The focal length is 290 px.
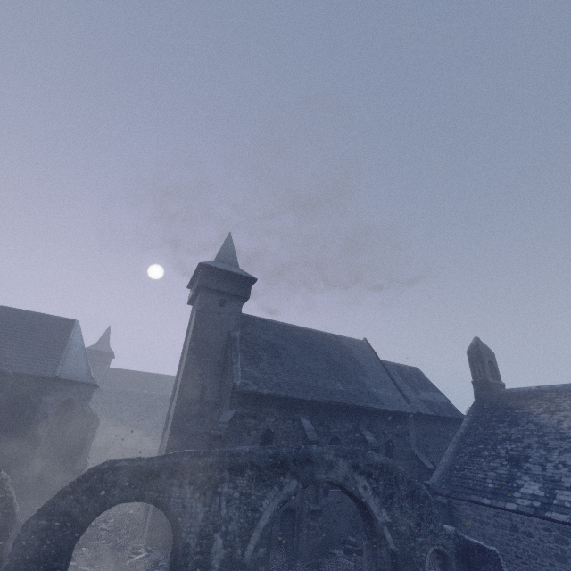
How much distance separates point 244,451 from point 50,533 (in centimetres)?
592

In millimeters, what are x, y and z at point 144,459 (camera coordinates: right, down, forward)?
(-4822, 5955, 9797)

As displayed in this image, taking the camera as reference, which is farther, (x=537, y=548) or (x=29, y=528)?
(x=537, y=548)

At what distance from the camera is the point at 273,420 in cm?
1581

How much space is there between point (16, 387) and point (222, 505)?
16.6 m

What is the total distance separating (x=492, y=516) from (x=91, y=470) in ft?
58.6

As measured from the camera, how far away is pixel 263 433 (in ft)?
51.3

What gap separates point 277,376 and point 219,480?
7780 mm

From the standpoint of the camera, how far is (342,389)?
19.1 meters

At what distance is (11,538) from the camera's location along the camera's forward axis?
40.5ft

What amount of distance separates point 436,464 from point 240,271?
64.3 ft

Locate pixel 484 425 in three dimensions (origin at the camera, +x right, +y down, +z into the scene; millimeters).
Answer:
(13015, 9155, 18719)

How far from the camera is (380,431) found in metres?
18.6

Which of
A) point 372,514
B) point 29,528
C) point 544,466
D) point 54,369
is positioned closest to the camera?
point 29,528

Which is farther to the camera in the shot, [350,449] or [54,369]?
[54,369]

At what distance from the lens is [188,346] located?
17719 mm

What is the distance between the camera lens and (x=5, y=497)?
903cm

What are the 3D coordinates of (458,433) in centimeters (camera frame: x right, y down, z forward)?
(1161, 993, 1920)

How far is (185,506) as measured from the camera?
376 inches

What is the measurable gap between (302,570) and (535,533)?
1025cm

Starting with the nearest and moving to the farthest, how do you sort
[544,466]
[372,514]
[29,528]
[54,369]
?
[29,528]
[372,514]
[544,466]
[54,369]

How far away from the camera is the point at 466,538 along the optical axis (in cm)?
1262
